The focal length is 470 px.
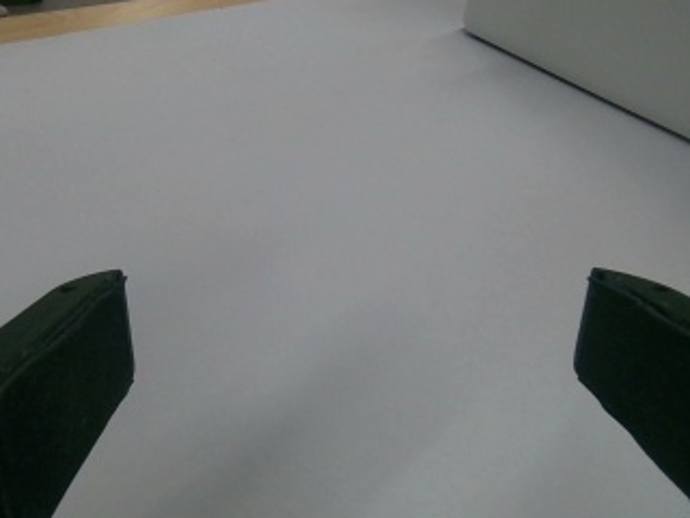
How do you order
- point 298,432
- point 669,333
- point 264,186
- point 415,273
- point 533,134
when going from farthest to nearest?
point 533,134
point 264,186
point 415,273
point 298,432
point 669,333

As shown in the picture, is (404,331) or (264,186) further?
(264,186)

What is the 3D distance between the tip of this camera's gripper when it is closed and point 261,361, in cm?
7.2

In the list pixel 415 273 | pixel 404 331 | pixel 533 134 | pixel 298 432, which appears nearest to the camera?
pixel 298 432

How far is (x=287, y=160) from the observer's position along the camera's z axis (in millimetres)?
258

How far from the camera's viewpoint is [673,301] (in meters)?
0.08

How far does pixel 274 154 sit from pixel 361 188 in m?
0.05

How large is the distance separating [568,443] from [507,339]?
4.4 centimetres

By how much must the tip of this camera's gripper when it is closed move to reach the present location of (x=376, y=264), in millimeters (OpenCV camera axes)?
(14, -5, 102)

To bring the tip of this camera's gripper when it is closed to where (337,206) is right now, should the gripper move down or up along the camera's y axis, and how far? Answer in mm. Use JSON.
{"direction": "up", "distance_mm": 34}

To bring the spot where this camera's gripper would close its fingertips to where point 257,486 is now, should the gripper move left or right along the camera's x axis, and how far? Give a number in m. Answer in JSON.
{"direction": "left", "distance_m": 0.027}

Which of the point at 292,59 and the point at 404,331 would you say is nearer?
the point at 404,331

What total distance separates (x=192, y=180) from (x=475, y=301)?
0.15m

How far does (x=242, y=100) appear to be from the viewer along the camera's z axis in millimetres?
295

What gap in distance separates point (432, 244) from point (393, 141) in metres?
0.09

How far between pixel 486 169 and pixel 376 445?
0.611ft

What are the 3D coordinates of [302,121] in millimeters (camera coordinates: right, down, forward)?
(-27, -85, 289)

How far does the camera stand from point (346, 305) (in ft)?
0.65

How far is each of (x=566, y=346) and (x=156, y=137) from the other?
0.23 meters

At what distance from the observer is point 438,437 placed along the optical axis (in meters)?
0.16

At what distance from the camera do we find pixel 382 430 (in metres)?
0.16

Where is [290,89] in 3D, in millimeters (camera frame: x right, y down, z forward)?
(-38, -114, 314)

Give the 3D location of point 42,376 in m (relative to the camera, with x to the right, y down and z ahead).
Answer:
(-0.042, 0.016, 0.061)

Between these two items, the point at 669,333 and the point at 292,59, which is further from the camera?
the point at 292,59

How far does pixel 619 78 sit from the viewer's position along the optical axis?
35.8 cm

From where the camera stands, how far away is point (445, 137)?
30.3cm

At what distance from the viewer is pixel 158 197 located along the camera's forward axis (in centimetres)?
22.1
